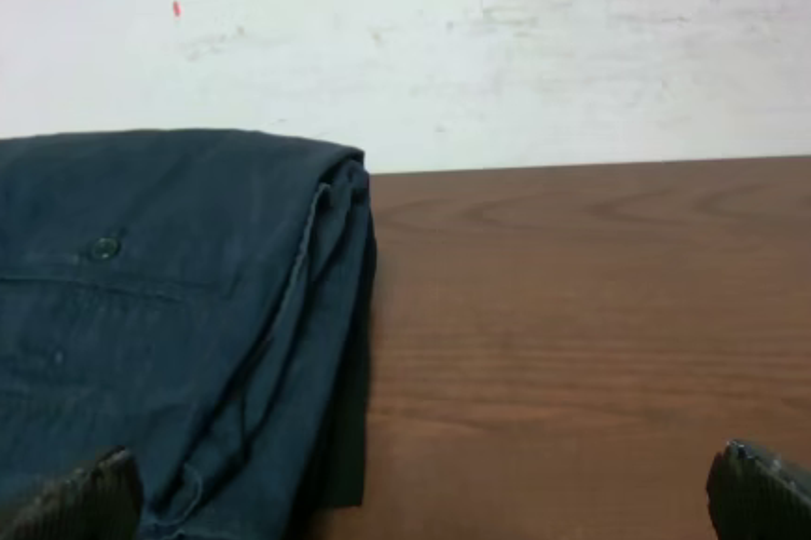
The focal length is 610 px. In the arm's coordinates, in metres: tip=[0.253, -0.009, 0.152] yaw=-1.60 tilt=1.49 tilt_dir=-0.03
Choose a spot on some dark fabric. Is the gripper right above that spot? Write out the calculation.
Dark fabric: at (97, 295)
Spot straight below the gripper: below the image
Gap right in the image ≈ -0.148 m
Gap up in the image ≈ 0.156 m
Image right, in the arm's axes = (cos(yaw), sin(yaw)) = (cos(-1.60), sin(-1.60)) = (-0.029, -1.000)
Image up, in the arm's axes = (-sin(yaw), cos(yaw)) = (1.000, -0.029)
Move = gap right * image right + gap up * image up = -0.148 * (-0.029, -1.000) + 0.156 * (1.000, -0.029) = (0.160, 0.143) m
Target = tip + move = (0.253, -0.009) + (0.160, 0.143) = (0.413, 0.134) m
Distance to move = sqrt(0.160^2 + 0.143^2) = 0.215 m
Lined up (within 0.02 m)? 0.215 >= 0.02, so no
